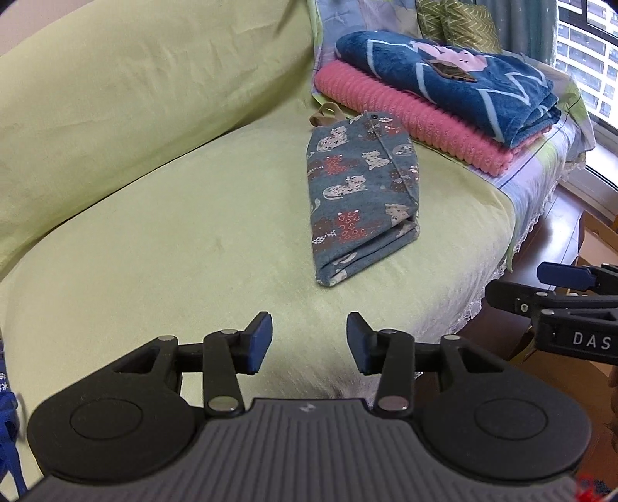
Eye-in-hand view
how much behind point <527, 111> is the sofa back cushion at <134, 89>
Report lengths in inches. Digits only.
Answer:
2.9
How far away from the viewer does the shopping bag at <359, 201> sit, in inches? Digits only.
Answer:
12.9
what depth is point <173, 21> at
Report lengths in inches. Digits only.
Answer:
15.4
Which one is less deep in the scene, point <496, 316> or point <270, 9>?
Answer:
point <270, 9>
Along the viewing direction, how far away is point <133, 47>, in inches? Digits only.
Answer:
14.8
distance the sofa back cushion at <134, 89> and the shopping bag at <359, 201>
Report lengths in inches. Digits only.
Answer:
19.3
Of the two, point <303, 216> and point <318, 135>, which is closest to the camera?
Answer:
point <303, 216>
